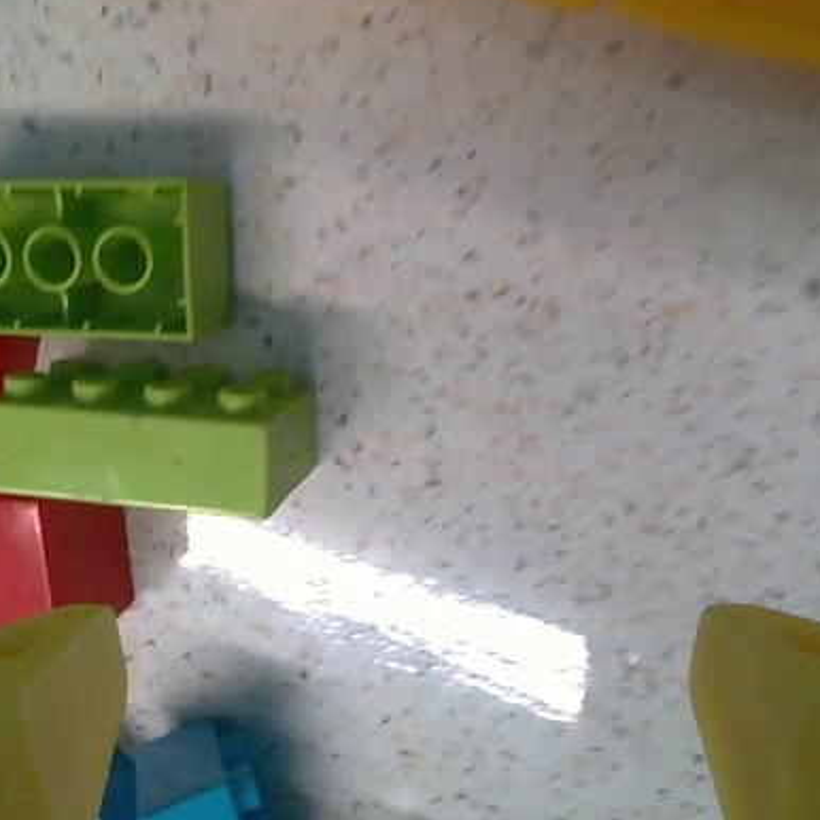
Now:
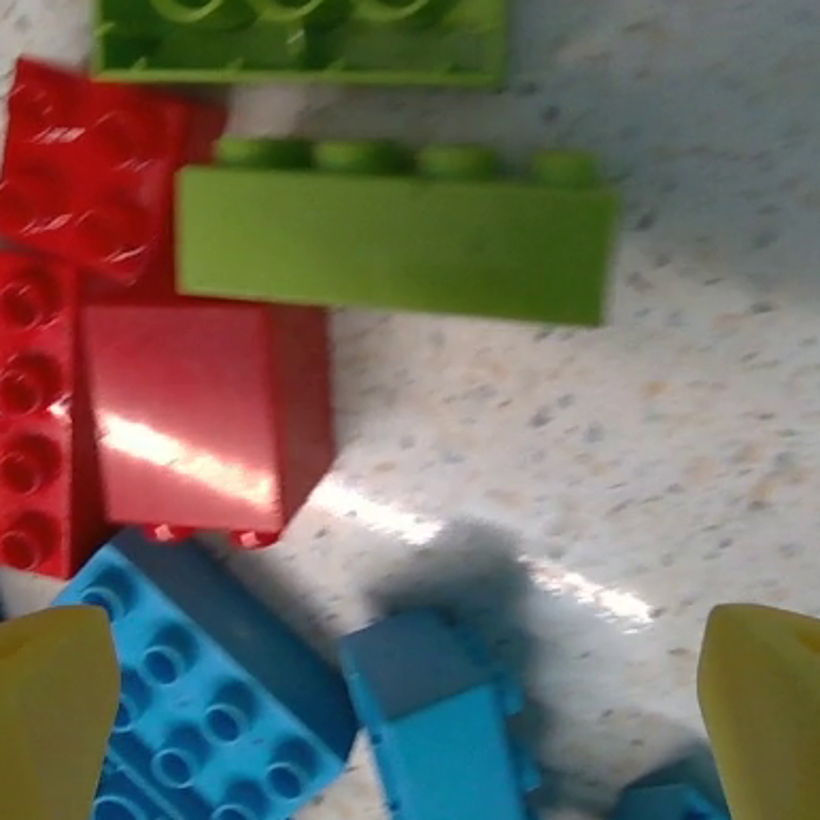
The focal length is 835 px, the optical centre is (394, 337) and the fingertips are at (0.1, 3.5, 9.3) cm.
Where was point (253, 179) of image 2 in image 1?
[22, 411]
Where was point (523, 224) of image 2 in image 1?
[207, 445]
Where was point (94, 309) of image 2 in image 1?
out of view
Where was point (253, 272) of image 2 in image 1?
[26, 478]
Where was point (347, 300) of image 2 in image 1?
[96, 497]
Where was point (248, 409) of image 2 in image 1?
[30, 577]
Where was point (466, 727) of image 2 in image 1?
out of view
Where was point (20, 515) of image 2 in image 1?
out of view
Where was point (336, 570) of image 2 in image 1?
[140, 689]
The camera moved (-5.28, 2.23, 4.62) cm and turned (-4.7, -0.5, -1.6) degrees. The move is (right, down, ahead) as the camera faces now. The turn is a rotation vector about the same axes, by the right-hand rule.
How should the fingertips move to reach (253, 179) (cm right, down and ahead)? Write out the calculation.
In image 1: (22, 411)
Lens distortion: small
With the camera's turn undone = (22, 411) rotated by (4.7, 0.5, 1.6) degrees = (31, 332)
Shift in x = 31 - 253 = -222 px
Pixels from centre = 31 - 394 = -363 px
Depth = (focal length × move right - pixels from centre × move ahead) / shift = (835 × (-5.28) - (-363) × 4.62) / (-222) = (-4408.8 - (-1677.06)) / (-222) = -2731.74 / (-222) = 12.3 cm
Right of the camera = (x - centre x) × depth / focal length = (253 - 394) × 12.3 / 835 = -2.1 cm
Down from the camera = (y - centre y) × depth / focal length = (179 - 337) × 12.3 / 835 = -2.3 cm
From the fingertips = (right, down, depth) - fingertips = (-2.1, -2.3, 12.3) - (0.1, 3.5, 9.3) = (-2.2, -5.8, 3.0) cm
Between the fingers? no
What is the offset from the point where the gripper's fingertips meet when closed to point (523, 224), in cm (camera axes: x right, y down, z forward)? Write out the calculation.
In image 1: (207, 445)
Lens distortion: small
With the camera's turn undone = (207, 445) rotated by (4.7, 0.5, 1.6) degrees = (214, 371)
Shift in x = 214 - 523 = -309 px
Pixels from centre = 214 - 394 = -180 px
Depth = (focal length × move right - pixels from centre × move ahead) / shift = (835 × (-5.28) - (-180) × 4.62) / (-309) = (-4408.8 - (-831.6)) / (-309) = -3577.2 / (-309) = 11.6 cm
Right of the camera = (x - centre x) × depth / focal length = (523 - 394) × 11.6 / 835 = 1.8 cm
Down from the camera = (y - centre y) × depth / focal length = (224 - 337) × 11.6 / 835 = -1.6 cm
From the fingertips = (right, down, depth) - fingertips = (1.8, -1.6, 11.6) - (0.1, 3.5, 9.3) = (1.7, -5.1, 2.3) cm
Between the fingers? no
